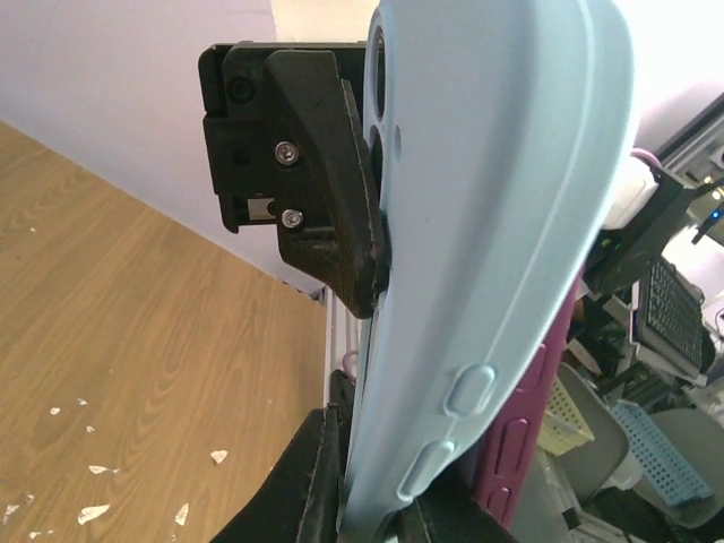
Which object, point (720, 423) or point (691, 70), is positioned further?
point (720, 423)

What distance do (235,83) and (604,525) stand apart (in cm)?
95.9

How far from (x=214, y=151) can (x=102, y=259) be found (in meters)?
0.452

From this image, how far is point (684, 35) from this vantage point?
0.611m

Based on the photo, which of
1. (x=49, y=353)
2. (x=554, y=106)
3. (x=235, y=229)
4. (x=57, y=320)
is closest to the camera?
(x=554, y=106)

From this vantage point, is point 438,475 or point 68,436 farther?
point 68,436

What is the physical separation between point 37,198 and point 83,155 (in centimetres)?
15.0

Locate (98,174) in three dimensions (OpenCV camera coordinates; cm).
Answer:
(-38.0, -14.7, 63.9)

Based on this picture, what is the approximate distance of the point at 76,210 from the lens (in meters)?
0.542

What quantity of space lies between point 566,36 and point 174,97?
67.8 centimetres

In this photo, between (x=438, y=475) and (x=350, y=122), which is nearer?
(x=438, y=475)

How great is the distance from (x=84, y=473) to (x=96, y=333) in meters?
0.145

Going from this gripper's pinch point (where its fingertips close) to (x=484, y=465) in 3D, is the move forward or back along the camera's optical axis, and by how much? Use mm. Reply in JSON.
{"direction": "back", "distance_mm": 30}

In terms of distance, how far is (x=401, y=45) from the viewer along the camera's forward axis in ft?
0.209

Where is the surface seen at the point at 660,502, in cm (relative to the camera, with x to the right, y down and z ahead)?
(83.4, 63.1, 122.1)

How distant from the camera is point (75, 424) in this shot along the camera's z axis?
0.370 m

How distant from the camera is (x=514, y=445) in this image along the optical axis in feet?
0.208

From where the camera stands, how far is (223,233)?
728 millimetres

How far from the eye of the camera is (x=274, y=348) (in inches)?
23.59

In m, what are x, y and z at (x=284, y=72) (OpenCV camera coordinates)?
(-0.019, -0.051, 0.111)

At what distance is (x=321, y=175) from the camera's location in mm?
95

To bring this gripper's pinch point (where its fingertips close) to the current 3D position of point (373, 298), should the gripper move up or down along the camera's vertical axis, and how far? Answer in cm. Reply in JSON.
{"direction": "up", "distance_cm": 3.0}

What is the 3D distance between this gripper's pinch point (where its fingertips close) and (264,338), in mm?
524

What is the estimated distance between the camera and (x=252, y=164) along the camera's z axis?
0.481 feet

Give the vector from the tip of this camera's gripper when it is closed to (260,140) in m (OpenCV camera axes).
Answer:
(-0.033, -0.077, 0.046)

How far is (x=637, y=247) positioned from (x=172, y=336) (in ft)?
1.571

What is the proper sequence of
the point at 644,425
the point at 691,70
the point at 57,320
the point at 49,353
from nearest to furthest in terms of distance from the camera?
the point at 49,353
the point at 57,320
the point at 691,70
the point at 644,425
